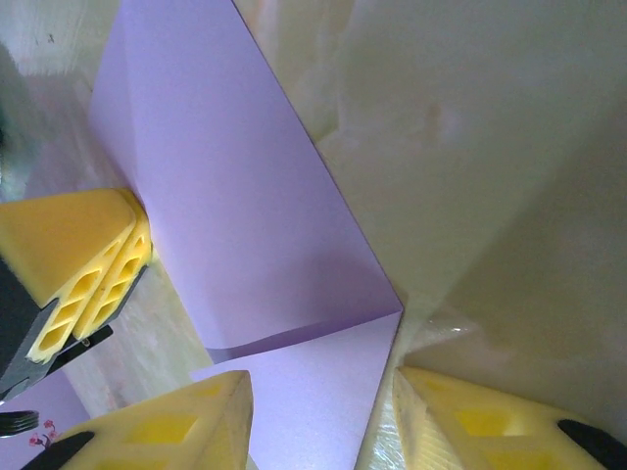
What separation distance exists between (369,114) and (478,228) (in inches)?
1.08

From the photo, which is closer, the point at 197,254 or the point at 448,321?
the point at 448,321

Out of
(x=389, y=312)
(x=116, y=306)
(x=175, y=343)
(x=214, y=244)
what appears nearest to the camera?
(x=389, y=312)

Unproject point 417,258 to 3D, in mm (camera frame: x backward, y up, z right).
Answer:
(-74, -4, 20)

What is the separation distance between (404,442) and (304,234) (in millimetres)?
53

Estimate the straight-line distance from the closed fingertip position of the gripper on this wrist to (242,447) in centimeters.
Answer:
2.3

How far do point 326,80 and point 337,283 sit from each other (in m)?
0.046

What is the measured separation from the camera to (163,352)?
0.206 metres

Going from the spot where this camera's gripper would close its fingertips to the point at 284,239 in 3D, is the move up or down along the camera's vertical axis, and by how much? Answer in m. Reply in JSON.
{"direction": "up", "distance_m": 0.036}

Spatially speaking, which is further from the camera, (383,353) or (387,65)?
(383,353)

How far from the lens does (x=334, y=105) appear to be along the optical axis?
2.84 inches

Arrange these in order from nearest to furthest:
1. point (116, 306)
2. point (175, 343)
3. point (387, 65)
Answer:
point (387, 65) < point (116, 306) < point (175, 343)

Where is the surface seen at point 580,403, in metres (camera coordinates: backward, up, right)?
(-0.064, -0.029, 0.045)

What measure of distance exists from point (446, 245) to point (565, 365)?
28 millimetres

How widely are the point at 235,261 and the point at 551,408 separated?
0.087 metres

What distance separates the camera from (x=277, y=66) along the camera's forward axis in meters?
0.077

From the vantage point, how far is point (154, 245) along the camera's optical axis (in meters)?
0.155

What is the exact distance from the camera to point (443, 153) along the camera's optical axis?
6.2cm

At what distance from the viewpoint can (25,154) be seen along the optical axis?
0.228 meters

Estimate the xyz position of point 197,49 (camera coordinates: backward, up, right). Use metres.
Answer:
(-0.091, 0.045, -0.028)

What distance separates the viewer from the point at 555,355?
6.3 cm

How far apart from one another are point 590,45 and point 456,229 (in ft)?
0.103

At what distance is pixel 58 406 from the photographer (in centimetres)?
63.5

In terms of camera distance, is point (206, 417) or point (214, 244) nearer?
point (206, 417)

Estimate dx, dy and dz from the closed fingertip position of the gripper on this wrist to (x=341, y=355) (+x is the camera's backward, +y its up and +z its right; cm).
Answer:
(-0.9, 0.4, 0.5)

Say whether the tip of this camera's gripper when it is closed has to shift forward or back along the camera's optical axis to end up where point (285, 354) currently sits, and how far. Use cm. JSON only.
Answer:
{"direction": "forward", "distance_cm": 2.8}

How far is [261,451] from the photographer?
171 mm
